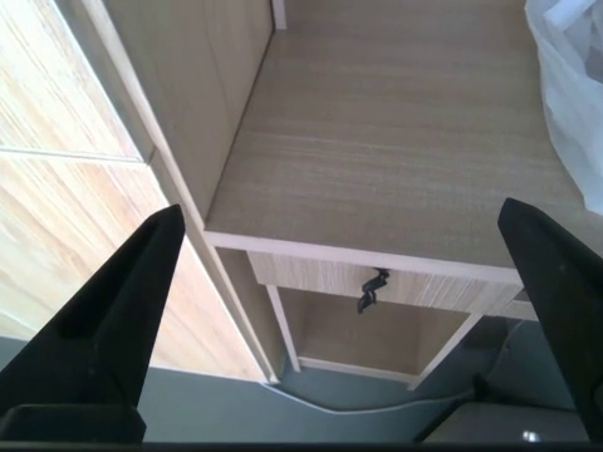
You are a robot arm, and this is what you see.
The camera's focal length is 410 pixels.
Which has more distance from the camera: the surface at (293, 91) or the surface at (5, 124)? the surface at (293, 91)
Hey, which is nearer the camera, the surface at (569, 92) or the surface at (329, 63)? the surface at (569, 92)
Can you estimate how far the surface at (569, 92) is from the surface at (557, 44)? 6 centimeters
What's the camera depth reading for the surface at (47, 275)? 50 centimeters
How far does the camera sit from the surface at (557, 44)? 39 centimeters
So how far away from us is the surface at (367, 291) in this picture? 40 centimeters
